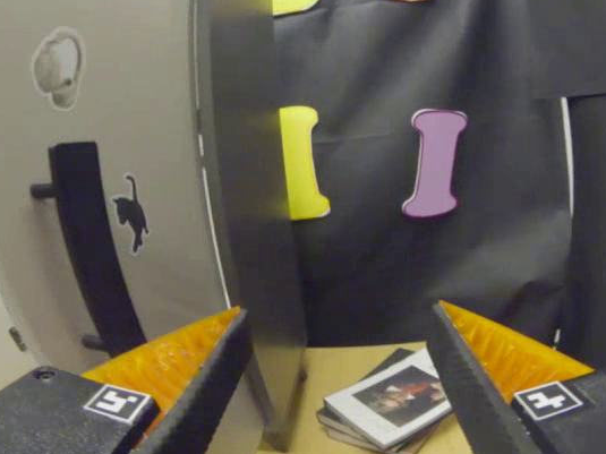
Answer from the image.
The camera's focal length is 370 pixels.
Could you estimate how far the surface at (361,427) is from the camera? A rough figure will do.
Around 48 cm.
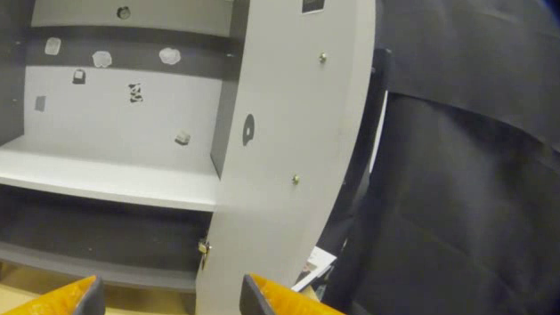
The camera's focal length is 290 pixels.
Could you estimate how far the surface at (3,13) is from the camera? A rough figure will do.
Around 29 cm.
